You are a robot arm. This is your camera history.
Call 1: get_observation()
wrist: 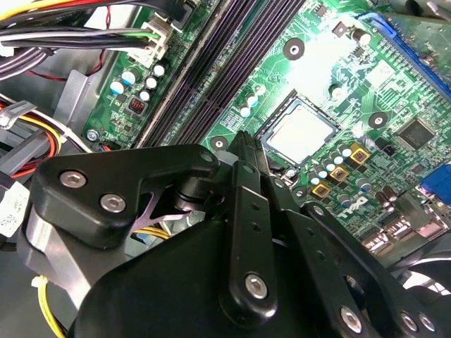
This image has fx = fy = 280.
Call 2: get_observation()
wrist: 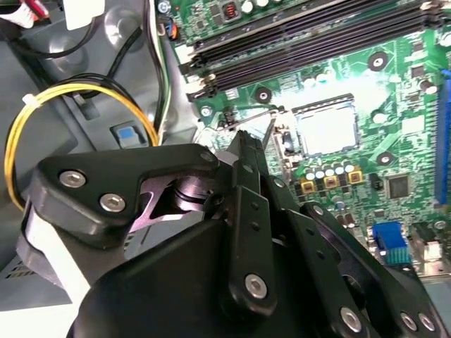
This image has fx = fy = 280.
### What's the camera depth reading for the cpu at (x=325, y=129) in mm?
200 mm

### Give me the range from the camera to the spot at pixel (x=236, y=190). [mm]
99 mm

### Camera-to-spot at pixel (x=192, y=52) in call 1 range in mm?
144 mm

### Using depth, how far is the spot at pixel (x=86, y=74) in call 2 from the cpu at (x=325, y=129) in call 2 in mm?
159 mm

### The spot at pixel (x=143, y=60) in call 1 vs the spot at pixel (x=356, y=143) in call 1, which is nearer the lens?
the spot at pixel (x=143, y=60) in call 1

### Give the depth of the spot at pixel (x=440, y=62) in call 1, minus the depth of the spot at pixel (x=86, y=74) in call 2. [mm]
-24 mm

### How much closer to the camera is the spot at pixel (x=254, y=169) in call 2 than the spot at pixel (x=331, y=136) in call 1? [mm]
59 mm

